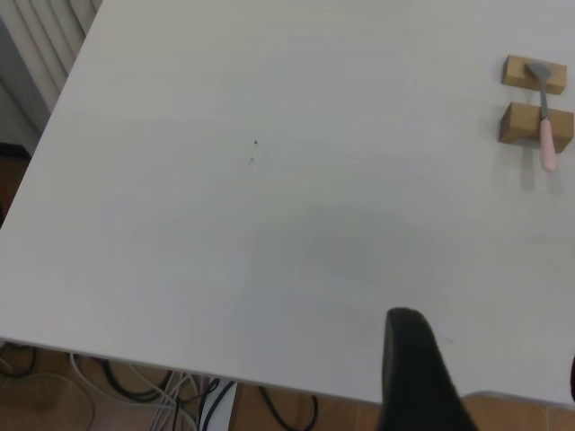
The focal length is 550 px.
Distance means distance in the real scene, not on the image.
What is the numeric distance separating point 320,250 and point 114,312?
19.3 cm

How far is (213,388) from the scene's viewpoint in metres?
1.46

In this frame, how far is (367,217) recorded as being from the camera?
533 millimetres

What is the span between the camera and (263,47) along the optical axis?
634mm

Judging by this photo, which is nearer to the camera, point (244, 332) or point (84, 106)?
point (244, 332)

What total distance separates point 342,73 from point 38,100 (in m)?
0.64

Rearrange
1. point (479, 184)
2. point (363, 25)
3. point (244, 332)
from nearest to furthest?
1. point (244, 332)
2. point (479, 184)
3. point (363, 25)

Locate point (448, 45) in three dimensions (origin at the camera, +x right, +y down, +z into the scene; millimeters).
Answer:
(178, -203, 635)

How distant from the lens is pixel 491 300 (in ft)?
1.62

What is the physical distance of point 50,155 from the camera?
1.855 ft

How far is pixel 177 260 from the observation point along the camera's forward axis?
0.51 metres

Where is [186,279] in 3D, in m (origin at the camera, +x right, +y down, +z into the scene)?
(-0.098, 0.053, 0.503)

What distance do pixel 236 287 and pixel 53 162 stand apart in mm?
235

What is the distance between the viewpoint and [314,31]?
0.65m

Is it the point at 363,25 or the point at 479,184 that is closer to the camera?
the point at 479,184

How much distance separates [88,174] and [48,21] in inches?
18.11

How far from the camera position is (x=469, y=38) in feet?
2.10

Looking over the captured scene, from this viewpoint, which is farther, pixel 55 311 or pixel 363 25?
pixel 363 25

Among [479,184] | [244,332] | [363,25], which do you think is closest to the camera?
[244,332]

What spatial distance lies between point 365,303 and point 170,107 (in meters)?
0.30

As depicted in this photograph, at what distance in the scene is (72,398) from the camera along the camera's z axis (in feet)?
4.78

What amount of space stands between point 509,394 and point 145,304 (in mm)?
319

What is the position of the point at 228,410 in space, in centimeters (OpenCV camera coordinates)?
(-16.9, 49.2, 143.7)
